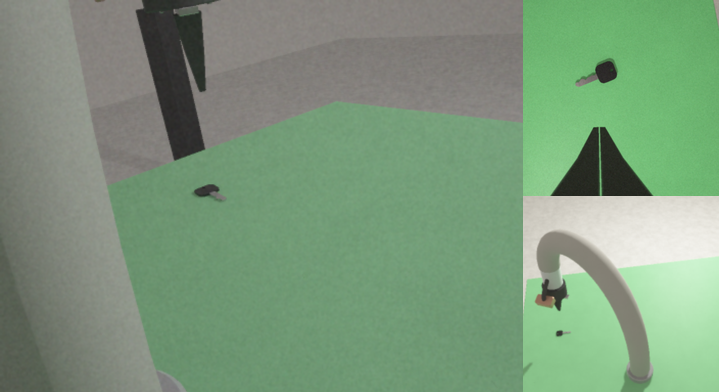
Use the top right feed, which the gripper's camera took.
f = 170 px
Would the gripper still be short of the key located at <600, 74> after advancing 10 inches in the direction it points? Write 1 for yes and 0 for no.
0

